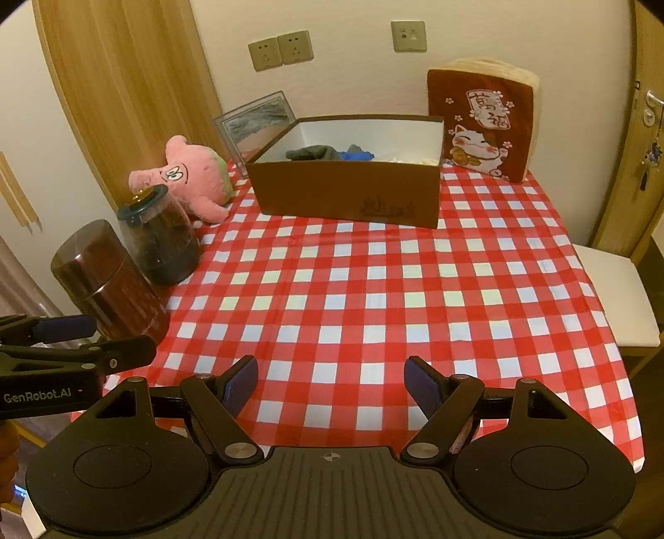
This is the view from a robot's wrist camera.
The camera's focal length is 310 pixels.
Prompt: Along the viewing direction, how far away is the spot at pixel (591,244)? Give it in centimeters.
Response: approx. 92.1cm

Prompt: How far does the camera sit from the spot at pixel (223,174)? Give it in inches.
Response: approx. 24.0in

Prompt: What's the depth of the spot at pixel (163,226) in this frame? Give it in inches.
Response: approx. 17.6in

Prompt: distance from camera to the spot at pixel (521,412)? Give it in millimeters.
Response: approx. 65mm

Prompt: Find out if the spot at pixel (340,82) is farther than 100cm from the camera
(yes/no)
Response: no

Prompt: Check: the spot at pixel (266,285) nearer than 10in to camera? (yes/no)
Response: no

